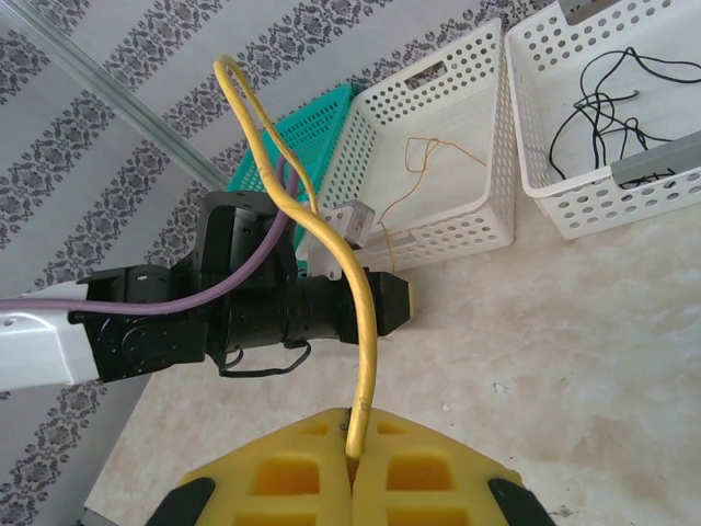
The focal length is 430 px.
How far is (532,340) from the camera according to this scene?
14.59 inches

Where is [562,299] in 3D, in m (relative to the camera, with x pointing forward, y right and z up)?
(0.374, 0.185, -0.028)

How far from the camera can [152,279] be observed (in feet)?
1.041

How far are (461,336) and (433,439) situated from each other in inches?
14.09

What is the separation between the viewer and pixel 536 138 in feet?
1.468

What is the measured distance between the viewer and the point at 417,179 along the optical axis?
0.606m

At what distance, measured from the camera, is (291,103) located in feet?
2.603

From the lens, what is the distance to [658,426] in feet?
0.922

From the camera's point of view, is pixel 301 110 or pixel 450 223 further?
pixel 301 110

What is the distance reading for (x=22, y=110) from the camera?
2.488 feet

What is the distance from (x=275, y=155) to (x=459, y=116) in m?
0.367

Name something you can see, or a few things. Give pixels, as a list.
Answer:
- yellow cable [369, 330]

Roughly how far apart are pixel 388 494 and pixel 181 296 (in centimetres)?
29.1

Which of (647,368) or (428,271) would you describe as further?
(428,271)

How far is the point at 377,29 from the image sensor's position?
0.636 metres

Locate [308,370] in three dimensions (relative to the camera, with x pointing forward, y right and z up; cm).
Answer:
(52.9, -5.2, -12.7)

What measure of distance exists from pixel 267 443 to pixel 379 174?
628 mm

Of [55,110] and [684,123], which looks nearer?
[684,123]
